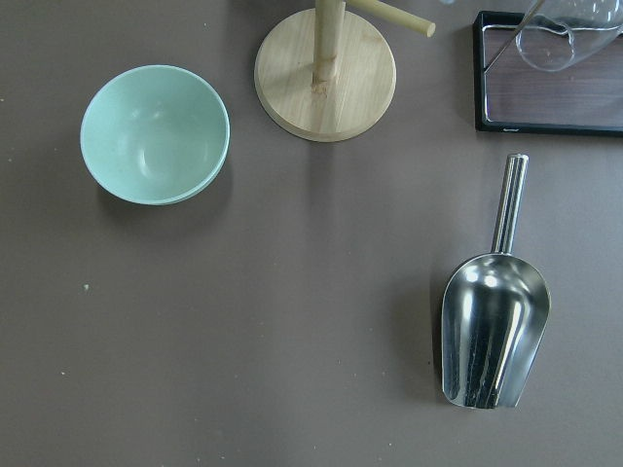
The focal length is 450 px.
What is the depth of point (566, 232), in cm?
45.9
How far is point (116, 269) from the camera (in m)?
0.44
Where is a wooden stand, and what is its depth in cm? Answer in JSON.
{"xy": [325, 67], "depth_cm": 44.4}
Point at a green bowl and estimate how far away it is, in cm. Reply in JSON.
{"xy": [154, 131], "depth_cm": 45.3}
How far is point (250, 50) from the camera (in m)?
0.49
